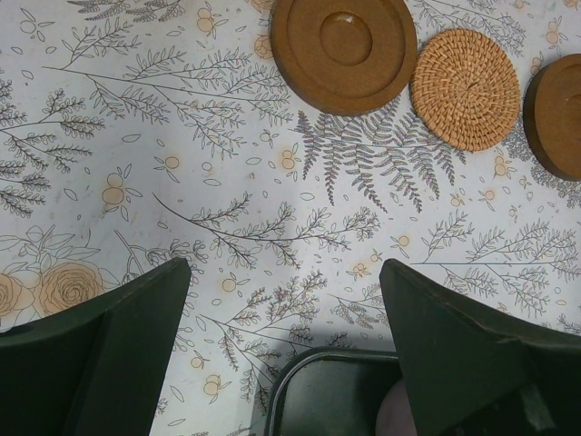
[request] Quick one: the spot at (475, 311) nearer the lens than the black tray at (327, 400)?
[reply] Yes
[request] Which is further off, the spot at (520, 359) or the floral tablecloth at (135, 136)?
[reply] The floral tablecloth at (135, 136)
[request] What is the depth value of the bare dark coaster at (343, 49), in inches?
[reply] Around 10.0 inches
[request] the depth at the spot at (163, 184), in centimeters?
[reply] Around 22.9 centimeters
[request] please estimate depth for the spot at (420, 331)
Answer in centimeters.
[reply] Around 10.6 centimeters
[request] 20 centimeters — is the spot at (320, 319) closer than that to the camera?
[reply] No
